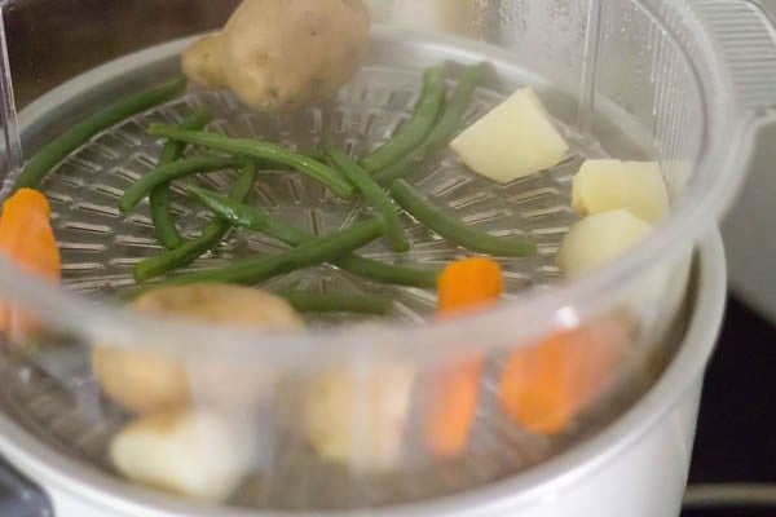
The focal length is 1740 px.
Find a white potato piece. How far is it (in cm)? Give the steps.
Location: (203, 375)
Edge pixels: (102, 388), (294, 310)
Span in the image = sqrt((294 - 102)^2 + (388 - 310)^2) = 207 px
Actual span ≈ 5.9 cm
Depth = focal length * actual span / span in the image = 1740 * 5.9 / 207 = 49.6 cm
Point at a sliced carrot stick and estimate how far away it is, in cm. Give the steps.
Location: (468, 372)
Edge pixels: (442, 455), (474, 259)
Span in the image = sqrt((474 - 442)^2 + (455 - 259)^2) = 199 px
Actual span ≈ 5.8 cm
Depth = focal length * actual span / span in the image = 1740 * 5.8 / 199 = 50.7 cm
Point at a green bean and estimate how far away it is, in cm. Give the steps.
Location: (282, 260)
Edge pixels: (122, 296), (383, 232)
Span in the image = sqrt((383 - 122)^2 + (296 - 232)^2) = 269 px
Actual span ≈ 9.0 cm
Depth = focal length * actual span / span in the image = 1740 * 9.0 / 269 = 58.2 cm
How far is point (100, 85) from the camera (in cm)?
67.1
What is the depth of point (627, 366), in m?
0.534
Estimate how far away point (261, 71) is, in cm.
62.6
